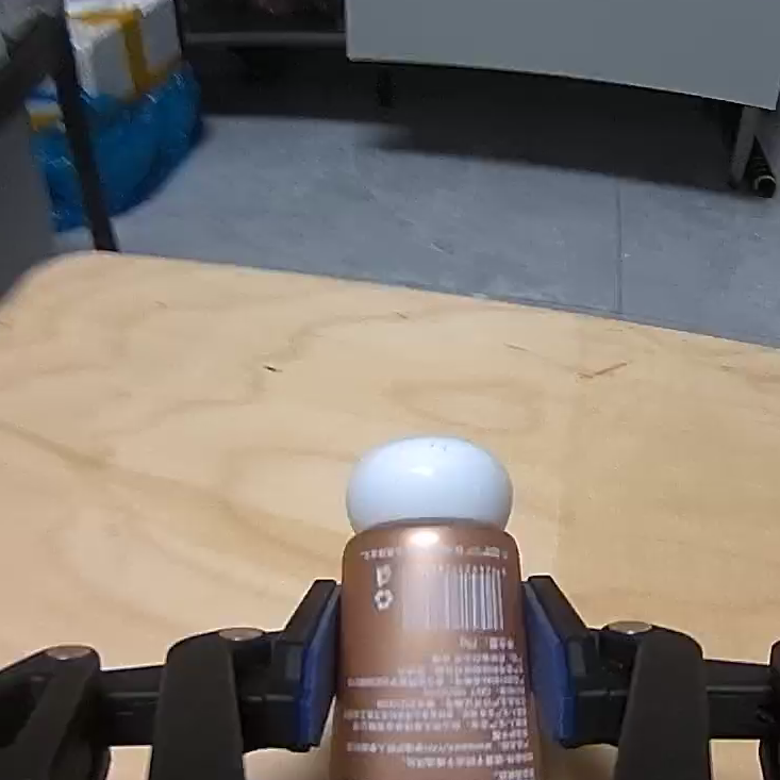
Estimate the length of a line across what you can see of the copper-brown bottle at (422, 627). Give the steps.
True size ≈ 2.8 cm
Endpoints: (339, 627), (524, 627)
Size in pixels = 524 - 339 = 185 px
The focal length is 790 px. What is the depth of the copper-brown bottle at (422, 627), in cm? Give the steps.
Distance from the camera = focal length · true size / size in pixels = 790 · 2.8 / 185 = 12.0 cm
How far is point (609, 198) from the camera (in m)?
1.064
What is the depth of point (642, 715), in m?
0.075
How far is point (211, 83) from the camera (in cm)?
135.1
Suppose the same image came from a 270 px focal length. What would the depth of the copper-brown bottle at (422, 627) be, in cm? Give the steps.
Distance from the camera = focal length · true size / size in pixels = 270 · 2.8 / 185 = 4.1 cm
